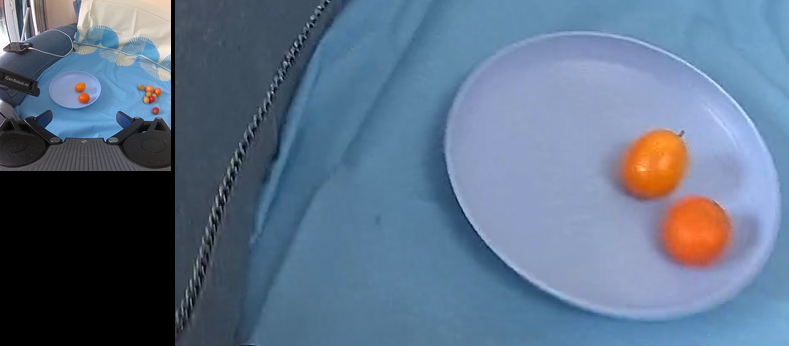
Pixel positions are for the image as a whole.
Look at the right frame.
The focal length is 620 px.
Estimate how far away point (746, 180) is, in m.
0.341
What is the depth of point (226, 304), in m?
0.269
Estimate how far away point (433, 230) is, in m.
0.319
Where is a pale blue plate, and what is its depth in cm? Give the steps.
Position in the image: (536, 145)
Edge pixels: (459, 90), (765, 261)
Size in the image = √((765 − 459)² + (261 − 90)²) = 351 px
Real size ≈ 19.2 cm
Distance from the camera = focal length × real size / size in the image = 620 × 19.2 / 351 = 33.9 cm
